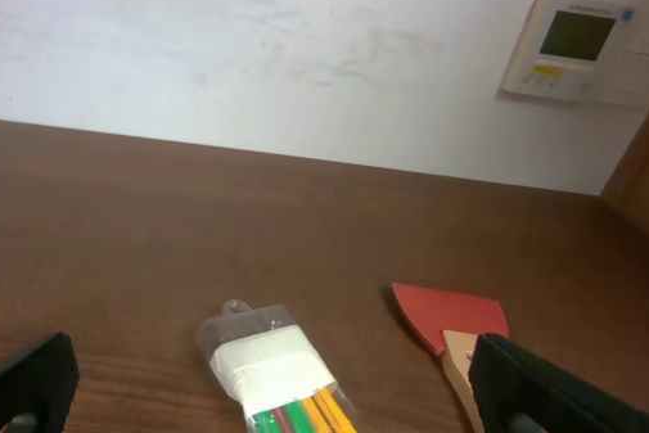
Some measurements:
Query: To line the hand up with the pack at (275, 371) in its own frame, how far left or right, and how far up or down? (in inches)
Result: The in-plane displacement from the gripper axis to the pack at (275, 371) amounts to 0.1 in to the right and 5.2 in down.
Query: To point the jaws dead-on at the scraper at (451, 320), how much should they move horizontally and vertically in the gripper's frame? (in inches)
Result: The in-plane displacement from the gripper axis to the scraper at (451, 320) amounts to 5.9 in to the right and 6.4 in down.
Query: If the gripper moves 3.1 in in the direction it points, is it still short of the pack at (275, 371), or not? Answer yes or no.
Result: yes
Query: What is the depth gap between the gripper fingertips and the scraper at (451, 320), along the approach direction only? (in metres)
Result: Counting only the direction the gripper points, the scraper at (451, 320) is ahead of the jaw tips by 0.203 m.
